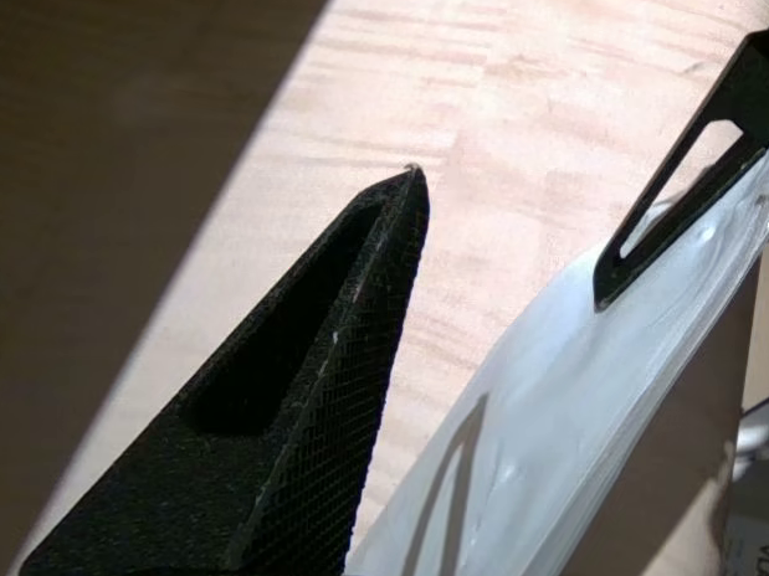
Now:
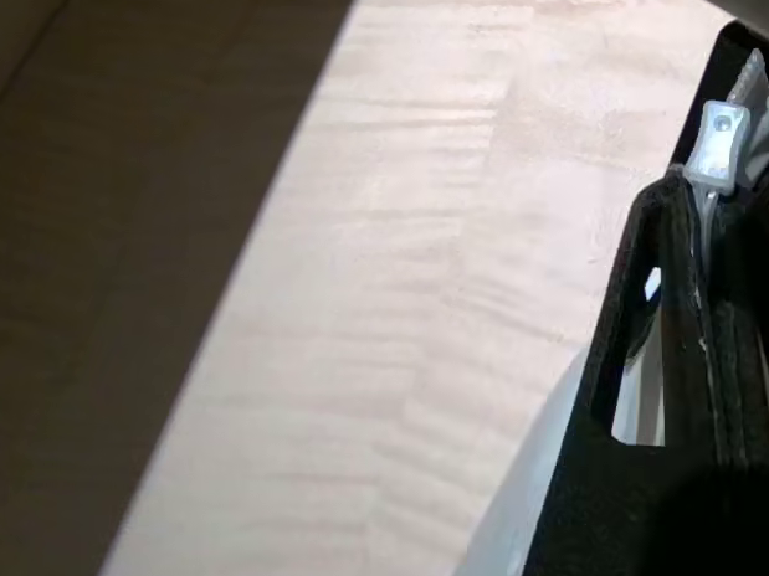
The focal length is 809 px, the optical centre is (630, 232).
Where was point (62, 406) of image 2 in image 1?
out of view
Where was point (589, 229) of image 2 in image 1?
[527, 276]
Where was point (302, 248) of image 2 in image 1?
[242, 273]
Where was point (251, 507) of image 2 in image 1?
hidden
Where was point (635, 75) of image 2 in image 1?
[575, 139]
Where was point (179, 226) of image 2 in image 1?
[110, 240]
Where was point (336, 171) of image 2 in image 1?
[280, 201]
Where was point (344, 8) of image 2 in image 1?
[297, 45]
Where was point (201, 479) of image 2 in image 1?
hidden
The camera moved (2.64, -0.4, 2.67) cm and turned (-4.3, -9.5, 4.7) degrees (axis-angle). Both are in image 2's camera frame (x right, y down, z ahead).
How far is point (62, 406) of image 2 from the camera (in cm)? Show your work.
Match in image 1: out of view, so can't triangulate
Depth ≈ 27.3 cm
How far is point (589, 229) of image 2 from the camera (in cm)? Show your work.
Match in image 1: (527, 276)
Lens distortion: small
Corrected for the turn = (527, 276) rotated by (4.3, 9.5, -4.7) degrees = (663, 218)
Disparity in x = 663 - 589 = 74 px
Pixels from centre = 663 - 630 = 33 px
Depth = (focal length × move right - pixels from centre × move ahead) / disparity = (809 × 2.64 - 33 × 2.67) / 74 = (2135.76 - 88.11) / 74 = 2047.65 / 74 = 27.7 cm
